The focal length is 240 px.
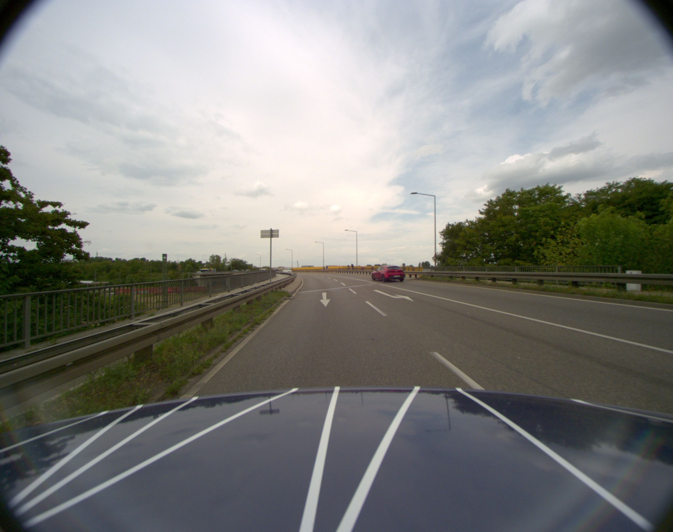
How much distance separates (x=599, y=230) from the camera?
35.2 ft

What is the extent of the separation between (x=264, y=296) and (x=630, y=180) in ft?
360

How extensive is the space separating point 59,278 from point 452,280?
1772cm

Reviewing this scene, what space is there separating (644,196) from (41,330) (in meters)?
34.4

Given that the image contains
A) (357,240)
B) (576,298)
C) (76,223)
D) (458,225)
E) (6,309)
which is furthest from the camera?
(357,240)

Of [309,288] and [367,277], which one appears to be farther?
[367,277]

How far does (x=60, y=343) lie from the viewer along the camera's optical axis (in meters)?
4.99

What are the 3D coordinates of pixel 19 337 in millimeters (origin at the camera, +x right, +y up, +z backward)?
(-7127, -1543, -5289)

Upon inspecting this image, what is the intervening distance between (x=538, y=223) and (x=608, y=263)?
42.0 ft

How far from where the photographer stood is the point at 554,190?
22386 millimetres

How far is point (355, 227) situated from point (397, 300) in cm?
4081

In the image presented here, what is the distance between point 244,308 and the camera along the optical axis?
28.6 ft

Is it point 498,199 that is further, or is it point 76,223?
point 498,199

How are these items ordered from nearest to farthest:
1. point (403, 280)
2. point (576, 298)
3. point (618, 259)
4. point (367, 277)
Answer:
point (576, 298) < point (618, 259) < point (403, 280) < point (367, 277)

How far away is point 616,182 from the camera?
7316 centimetres

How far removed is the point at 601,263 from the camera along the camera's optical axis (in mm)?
10415

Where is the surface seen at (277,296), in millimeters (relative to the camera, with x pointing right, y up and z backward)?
(-3048, -1422, -11950)

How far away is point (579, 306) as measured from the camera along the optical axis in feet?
22.0

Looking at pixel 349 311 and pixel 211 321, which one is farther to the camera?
pixel 349 311

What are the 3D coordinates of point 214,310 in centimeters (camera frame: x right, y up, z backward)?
(-281, -95, -539)

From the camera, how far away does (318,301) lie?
441 inches

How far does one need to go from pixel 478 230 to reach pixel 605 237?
1285 centimetres

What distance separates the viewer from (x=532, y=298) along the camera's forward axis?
8116 mm
